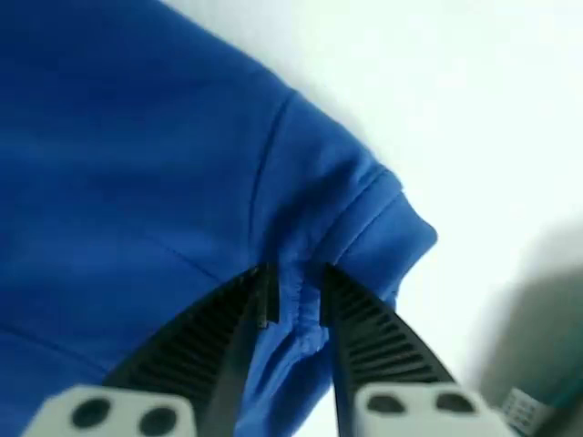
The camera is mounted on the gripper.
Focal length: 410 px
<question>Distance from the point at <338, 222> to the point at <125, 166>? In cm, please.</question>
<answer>7.2 centimeters.</answer>
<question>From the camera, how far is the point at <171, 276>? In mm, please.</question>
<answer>139 millimeters.</answer>
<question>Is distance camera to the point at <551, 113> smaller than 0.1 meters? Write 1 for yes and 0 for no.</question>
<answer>0</answer>
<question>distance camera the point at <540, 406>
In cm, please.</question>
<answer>15.4 centimeters.</answer>
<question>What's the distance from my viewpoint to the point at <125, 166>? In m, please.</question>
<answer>0.132 meters.</answer>
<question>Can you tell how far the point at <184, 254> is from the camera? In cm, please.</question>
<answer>13.9 centimeters.</answer>
